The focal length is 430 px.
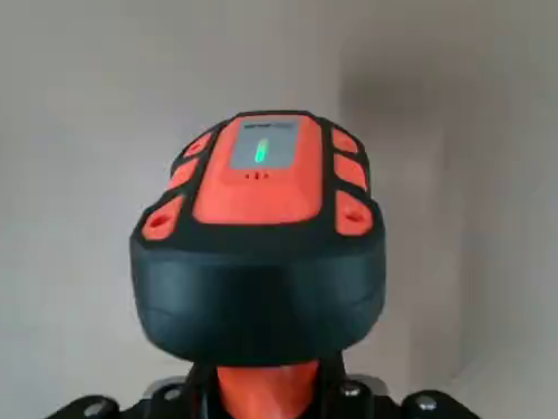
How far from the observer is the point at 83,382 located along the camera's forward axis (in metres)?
0.347

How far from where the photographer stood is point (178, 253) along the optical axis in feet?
0.319

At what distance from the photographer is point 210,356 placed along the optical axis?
0.098m

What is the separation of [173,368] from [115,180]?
138mm

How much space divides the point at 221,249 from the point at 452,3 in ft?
0.534

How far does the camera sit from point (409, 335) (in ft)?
0.794

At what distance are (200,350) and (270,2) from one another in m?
0.178

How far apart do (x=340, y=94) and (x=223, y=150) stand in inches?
4.06

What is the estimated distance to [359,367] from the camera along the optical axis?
0.259 metres

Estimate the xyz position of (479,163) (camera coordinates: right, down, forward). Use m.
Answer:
(0.096, -0.022, 0.203)

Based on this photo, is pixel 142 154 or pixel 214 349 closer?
pixel 214 349

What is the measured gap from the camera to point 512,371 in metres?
0.227

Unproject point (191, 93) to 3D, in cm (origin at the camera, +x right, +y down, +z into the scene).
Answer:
(-4.9, -6.5, 24.3)

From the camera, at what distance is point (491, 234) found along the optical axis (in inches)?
8.28

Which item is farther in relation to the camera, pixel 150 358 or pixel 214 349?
pixel 150 358

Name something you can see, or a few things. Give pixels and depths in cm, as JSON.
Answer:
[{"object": "barcode scanner", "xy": [259, 231], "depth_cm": 10.2}]

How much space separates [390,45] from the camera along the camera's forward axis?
201mm

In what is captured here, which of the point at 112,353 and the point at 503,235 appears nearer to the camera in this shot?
the point at 503,235
